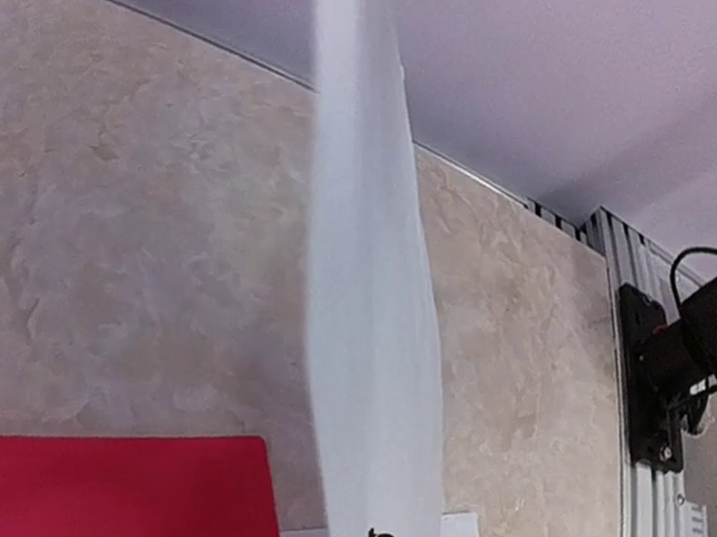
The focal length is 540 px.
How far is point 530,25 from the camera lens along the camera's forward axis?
0.461 m

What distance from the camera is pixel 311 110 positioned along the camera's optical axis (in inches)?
18.48

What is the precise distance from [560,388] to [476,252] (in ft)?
0.444

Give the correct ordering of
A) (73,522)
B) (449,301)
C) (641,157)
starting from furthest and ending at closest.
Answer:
1. (641,157)
2. (449,301)
3. (73,522)

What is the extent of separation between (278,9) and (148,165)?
250 mm

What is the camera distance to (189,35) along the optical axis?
46.0cm

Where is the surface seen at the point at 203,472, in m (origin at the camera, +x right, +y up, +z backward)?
(-0.081, -0.106, -0.260)

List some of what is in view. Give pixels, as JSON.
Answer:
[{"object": "sheet", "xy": [365, 304]}]

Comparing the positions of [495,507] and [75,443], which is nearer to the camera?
[75,443]

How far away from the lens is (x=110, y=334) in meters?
0.282

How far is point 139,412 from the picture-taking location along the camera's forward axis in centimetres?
26.5

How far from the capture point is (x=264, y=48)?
1.732 feet

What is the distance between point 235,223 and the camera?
36.3 cm

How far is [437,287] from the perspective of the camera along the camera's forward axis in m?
0.413

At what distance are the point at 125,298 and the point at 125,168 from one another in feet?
0.340

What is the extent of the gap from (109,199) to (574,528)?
1.310ft

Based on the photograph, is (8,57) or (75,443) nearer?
(75,443)

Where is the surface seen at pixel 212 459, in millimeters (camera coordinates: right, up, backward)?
(-77, -101, -266)
